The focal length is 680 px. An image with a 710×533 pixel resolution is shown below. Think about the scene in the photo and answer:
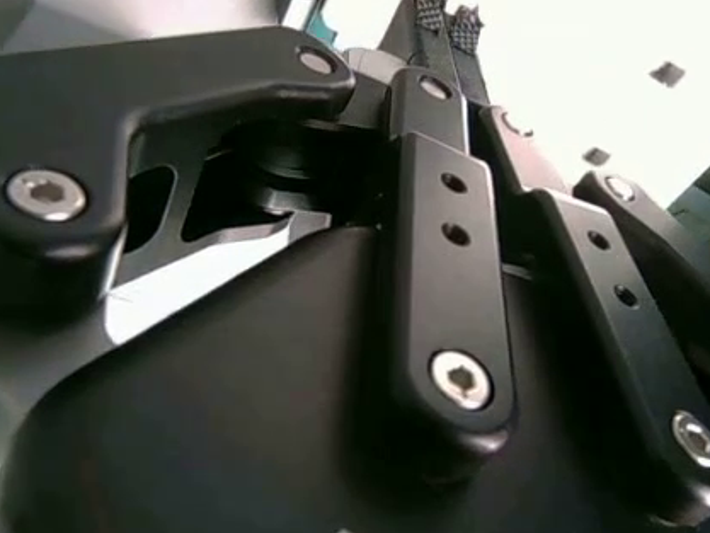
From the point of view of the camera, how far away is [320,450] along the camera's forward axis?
0.218 feet

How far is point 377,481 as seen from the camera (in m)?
0.07

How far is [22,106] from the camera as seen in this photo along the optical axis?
0.08 metres

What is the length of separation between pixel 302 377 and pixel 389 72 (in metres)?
0.09

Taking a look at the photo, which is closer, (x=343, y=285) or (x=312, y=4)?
(x=343, y=285)

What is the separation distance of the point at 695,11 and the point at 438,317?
0.607 ft

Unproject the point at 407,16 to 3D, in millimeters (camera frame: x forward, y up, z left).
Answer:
(161, 59, -13)

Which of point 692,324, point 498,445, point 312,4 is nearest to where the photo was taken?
point 498,445

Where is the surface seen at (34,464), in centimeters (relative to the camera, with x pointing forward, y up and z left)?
(6.0, -1.7, 2.7)

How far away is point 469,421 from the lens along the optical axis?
2.55 inches

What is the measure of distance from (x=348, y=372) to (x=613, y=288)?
0.136ft

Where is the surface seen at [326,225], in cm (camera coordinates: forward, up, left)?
(12.5, 0.7, 0.5)

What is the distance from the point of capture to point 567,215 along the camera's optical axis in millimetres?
103

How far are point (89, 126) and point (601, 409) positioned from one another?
71 mm

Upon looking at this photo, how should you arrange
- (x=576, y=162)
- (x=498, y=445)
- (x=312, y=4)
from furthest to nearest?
(x=576, y=162) > (x=312, y=4) > (x=498, y=445)

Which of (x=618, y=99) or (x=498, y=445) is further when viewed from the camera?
(x=618, y=99)

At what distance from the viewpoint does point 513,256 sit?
0.11 m

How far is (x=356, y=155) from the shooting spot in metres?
0.12

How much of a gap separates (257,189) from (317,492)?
67mm

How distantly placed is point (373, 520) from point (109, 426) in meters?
0.03

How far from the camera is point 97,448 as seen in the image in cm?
6.0

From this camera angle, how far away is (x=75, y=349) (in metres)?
0.08

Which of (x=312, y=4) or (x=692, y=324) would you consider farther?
(x=312, y=4)
